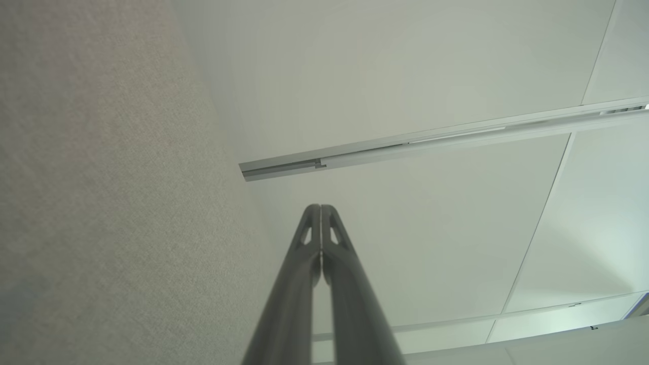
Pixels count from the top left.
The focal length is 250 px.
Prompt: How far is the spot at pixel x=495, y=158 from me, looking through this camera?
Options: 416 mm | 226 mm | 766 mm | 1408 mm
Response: 766 mm

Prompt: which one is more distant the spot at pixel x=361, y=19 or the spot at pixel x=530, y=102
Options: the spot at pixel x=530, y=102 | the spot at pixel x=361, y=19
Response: the spot at pixel x=530, y=102

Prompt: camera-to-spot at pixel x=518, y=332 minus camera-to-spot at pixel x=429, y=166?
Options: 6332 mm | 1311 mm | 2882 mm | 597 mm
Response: 597 mm

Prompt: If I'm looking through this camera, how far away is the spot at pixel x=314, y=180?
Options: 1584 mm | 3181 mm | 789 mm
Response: 789 mm

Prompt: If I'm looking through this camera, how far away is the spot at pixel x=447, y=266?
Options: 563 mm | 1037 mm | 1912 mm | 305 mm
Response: 1037 mm

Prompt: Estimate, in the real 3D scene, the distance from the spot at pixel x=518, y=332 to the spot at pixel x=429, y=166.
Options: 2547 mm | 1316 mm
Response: 1316 mm

